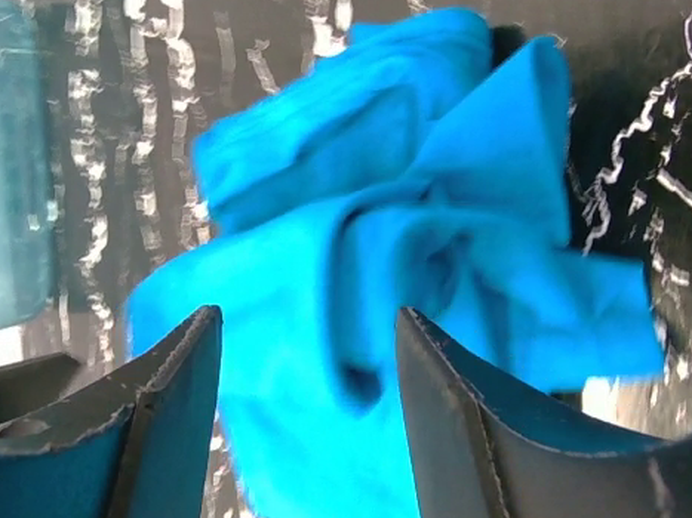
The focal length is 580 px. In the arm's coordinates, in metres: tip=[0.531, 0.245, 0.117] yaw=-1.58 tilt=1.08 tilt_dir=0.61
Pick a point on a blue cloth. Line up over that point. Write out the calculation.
Blue cloth: at (326, 239)
Going straight down, the gripper lands at: (371, 307)
Gap right in the image ~ -0.011 m
Gap up in the image ~ 0.020 m
Image right, in the arm's axes = (cos(yaw), sin(yaw)) = (cos(-1.58), sin(-1.58)) = (-0.009, -1.000)
Image up, in the arm's axes = (-sin(yaw), cos(yaw)) = (1.000, -0.009)
Move = gap right * image right + gap up * image up = -0.011 * (-0.009, -1.000) + 0.020 * (1.000, -0.009) = (0.020, 0.011) m
Target = tip + move = (0.531, 0.245) + (0.020, 0.011) = (0.551, 0.256) m
Length of the move = sqrt(0.020**2 + 0.011**2) = 0.023 m
Already lined up (within 0.02 m)? 0.023 >= 0.02, so no
